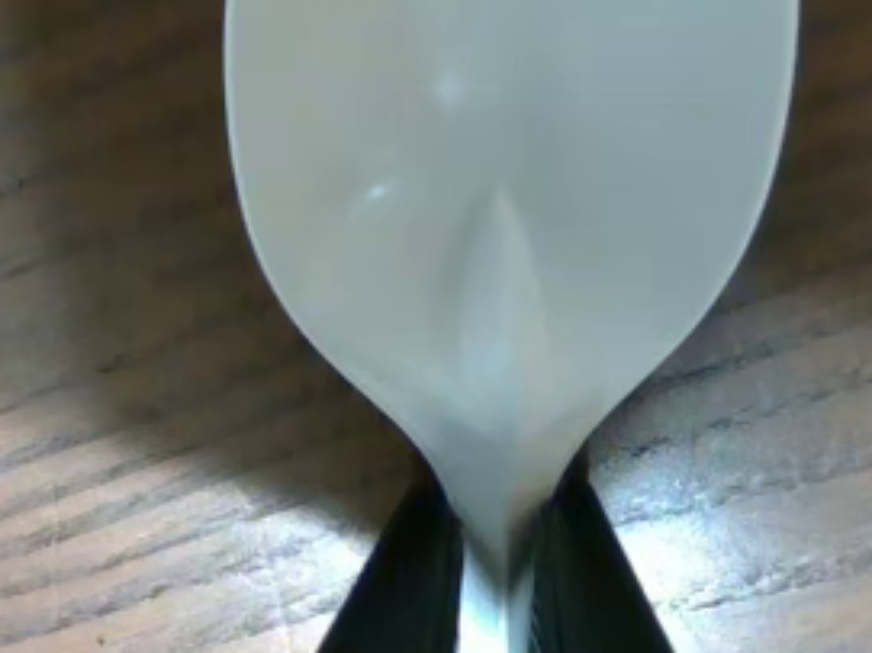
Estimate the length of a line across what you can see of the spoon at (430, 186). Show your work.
Real size ≈ 4.2 cm
Endpoints: (239, 186), (767, 186)
Apparent size = 767 - 239 = 528 px
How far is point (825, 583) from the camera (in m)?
0.099
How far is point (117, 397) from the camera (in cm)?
9.2
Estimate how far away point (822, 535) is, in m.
0.096
